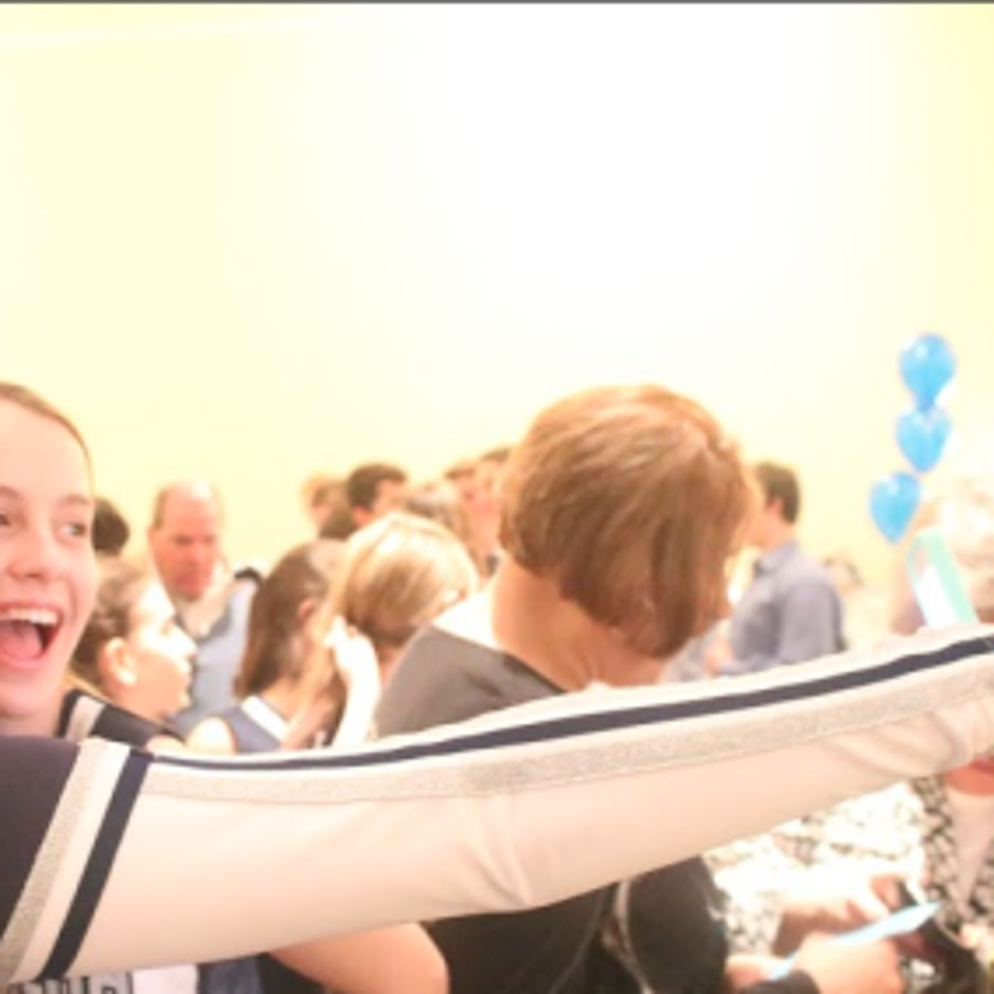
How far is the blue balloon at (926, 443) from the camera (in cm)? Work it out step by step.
Edge pixels: (923, 410), (923, 472)
Actual size ≈ 18.2 cm
Size in the image = 472 - 410 = 62 px
Focal length ≈ 1720 px
Distance = focal length × actual size / size in the image = 1720 × 18.2 / 62 = 504.9 cm
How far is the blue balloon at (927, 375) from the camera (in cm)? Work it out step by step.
Edge pixels: (926, 332), (926, 408)
Actual size ≈ 23.2 cm
Size in the image = 408 - 332 = 76 px
Distance = focal length × actual size / size in the image = 1720 × 23.2 / 76 = 525.1 cm
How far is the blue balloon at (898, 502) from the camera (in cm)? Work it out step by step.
Edge pixels: (895, 471), (894, 542)
Actual size ≈ 21.8 cm
Size in the image = √((895 - 894)² + (542 - 471)²) = 71 px
Distance = focal length × actual size / size in the image = 1720 × 21.8 / 71 = 528.1 cm
